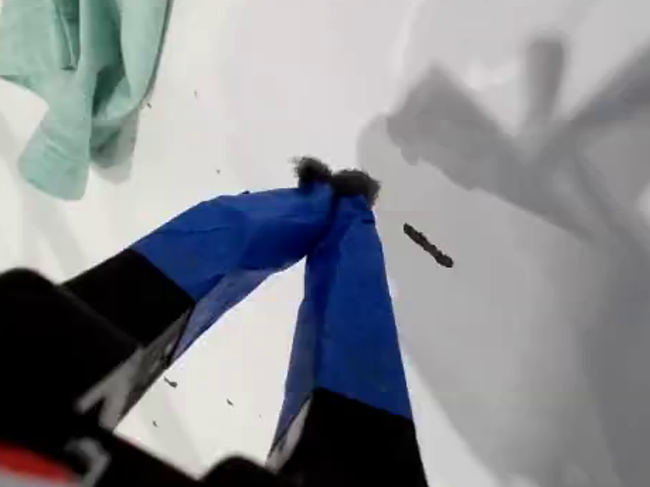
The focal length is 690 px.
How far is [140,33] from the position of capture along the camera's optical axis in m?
0.254

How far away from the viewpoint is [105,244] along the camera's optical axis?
1.067 ft

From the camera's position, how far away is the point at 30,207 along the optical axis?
378 millimetres

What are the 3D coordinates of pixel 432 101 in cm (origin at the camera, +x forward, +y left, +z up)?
(17.8, -2.7, 3.6)

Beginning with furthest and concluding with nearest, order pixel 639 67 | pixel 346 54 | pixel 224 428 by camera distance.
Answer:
pixel 224 428
pixel 346 54
pixel 639 67

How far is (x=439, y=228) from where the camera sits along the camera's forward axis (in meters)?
0.186

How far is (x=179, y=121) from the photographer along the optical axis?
0.260 meters

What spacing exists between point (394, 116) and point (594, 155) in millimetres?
56

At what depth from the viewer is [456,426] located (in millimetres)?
196

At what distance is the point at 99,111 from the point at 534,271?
190mm

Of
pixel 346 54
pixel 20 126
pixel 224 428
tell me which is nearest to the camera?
pixel 346 54

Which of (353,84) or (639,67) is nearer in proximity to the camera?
(639,67)

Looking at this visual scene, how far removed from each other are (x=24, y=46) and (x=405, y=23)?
216 millimetres

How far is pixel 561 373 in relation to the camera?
0.169 m

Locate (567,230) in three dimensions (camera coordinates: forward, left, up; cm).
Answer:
(16.0, -5.5, 0.3)

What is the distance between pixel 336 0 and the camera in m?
0.194

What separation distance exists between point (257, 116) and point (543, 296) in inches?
4.35

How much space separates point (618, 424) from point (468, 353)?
0.134 ft

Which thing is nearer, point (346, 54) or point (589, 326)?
point (589, 326)

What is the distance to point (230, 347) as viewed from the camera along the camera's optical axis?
271mm

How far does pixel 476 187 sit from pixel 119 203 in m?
0.185

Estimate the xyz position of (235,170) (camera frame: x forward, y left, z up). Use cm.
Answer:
(24.2, 3.1, 2.6)

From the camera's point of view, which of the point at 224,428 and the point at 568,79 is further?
the point at 224,428
